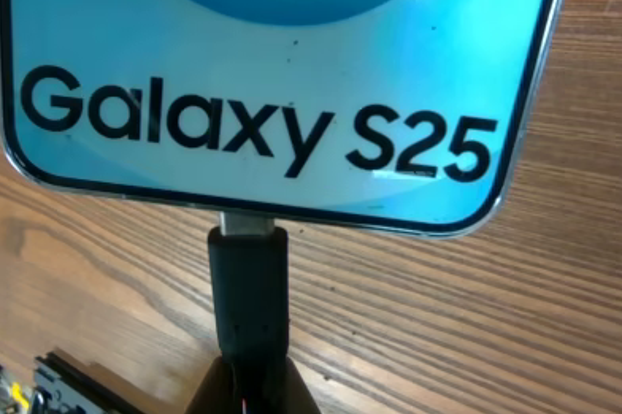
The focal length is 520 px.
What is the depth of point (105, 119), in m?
0.070
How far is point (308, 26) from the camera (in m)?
0.065
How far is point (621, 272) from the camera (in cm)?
24.3
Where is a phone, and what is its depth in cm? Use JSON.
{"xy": [272, 59], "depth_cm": 6.6}
